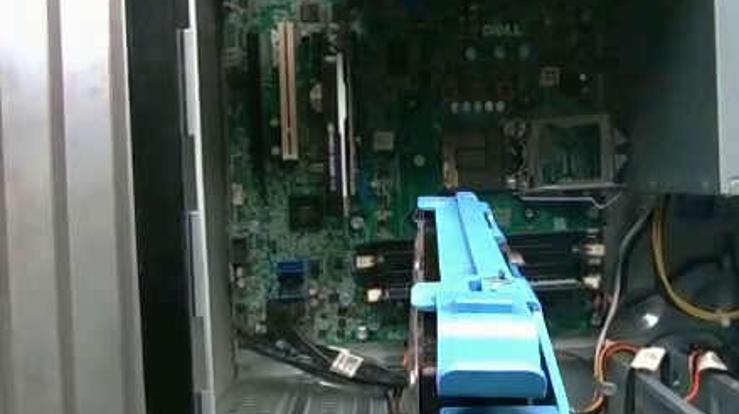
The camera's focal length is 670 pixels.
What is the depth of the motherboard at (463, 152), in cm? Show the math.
Physical size ≈ 24.4 cm
Opposite edges: (230, 160), (613, 148)
Size in pixels = √((613 − 230)² + (160 − 148)²) = 383 px
Depth = focal length × physical size / size in pixels = 670 × 24.4 / 383 = 42.7 cm
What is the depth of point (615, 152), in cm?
42.1
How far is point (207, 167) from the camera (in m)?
0.38
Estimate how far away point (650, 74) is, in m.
0.38
